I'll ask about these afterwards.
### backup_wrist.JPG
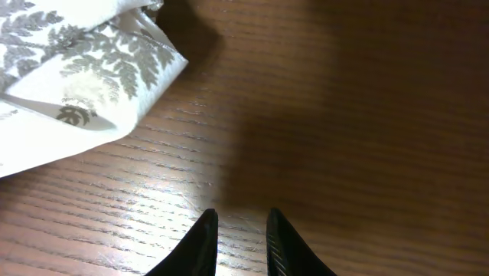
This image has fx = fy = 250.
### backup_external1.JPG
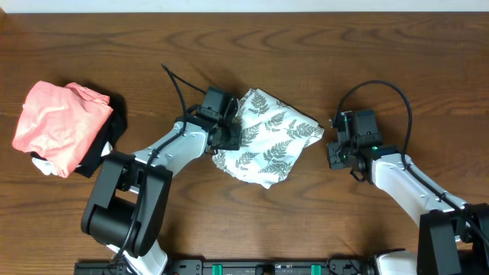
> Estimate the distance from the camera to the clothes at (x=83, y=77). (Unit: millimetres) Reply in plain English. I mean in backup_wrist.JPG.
It's 87 millimetres away.
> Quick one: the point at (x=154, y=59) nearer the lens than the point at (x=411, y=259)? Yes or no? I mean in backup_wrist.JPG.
Yes
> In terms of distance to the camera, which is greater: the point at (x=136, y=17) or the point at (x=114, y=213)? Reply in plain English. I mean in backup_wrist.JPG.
It would be the point at (x=114, y=213).
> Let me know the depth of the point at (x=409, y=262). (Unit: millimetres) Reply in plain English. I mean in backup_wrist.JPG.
That's 115 millimetres.
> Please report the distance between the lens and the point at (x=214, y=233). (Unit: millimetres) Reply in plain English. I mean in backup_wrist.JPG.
It's 92 millimetres away.
